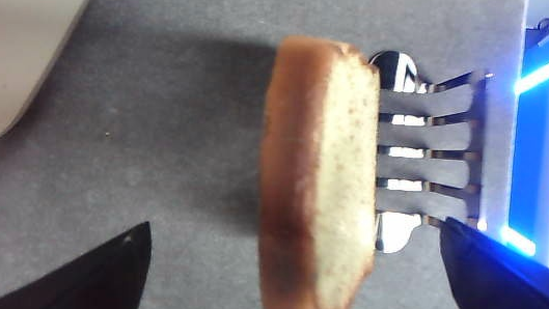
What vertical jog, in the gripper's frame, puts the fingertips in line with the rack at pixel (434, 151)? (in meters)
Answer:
Down 0.031m
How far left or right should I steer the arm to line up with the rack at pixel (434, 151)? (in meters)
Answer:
Right 0.079m
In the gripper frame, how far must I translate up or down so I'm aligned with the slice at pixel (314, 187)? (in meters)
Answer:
Up 0.005m
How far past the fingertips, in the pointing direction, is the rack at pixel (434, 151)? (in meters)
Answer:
0.149m
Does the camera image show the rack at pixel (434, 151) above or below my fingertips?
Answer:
Above
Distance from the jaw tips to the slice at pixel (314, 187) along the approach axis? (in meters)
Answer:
0.030m
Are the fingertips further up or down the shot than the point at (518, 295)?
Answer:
Up
